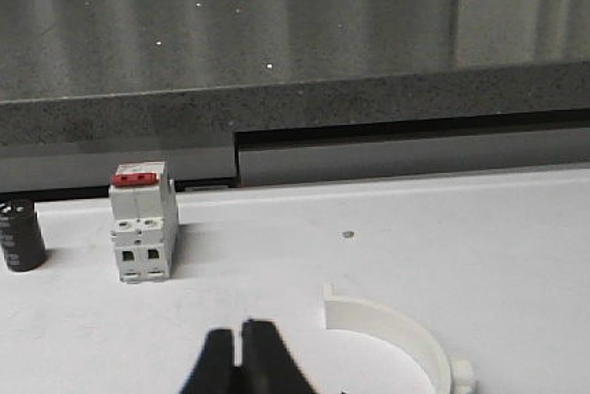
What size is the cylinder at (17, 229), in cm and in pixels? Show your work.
Physical span ≈ 5.3 cm
Edges: (10, 201), (28, 270)
Apparent span = √((28 − 10)² + (270 − 201)²) = 71 px
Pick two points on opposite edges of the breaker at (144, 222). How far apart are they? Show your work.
Physical span ≈ 8.2 cm
Edges: (141, 164), (148, 279)
Apparent span = √((148 − 141)² + (279 − 164)²) = 115 px
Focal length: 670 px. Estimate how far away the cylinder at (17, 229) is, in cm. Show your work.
Distance from the camera = focal length × physical span ÷ apparent span = 670 × 5.3 ÷ 71 = 50.0 cm
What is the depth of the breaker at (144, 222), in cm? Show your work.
Distance from the camera = focal length × physical span ÷ apparent span = 670 × 8.2 ÷ 115 = 47.8 cm
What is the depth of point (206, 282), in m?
0.470
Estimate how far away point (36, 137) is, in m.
0.561
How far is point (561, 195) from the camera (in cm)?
53.5
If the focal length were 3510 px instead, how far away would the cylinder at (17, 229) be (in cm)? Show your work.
Distance from the camera = focal length × physical span ÷ apparent span = 3510 × 5.3 ÷ 71 = 262.0 cm
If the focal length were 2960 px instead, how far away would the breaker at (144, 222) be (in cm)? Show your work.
Distance from the camera = focal length × physical span ÷ apparent span = 2960 × 8.2 ÷ 115 = 211.1 cm
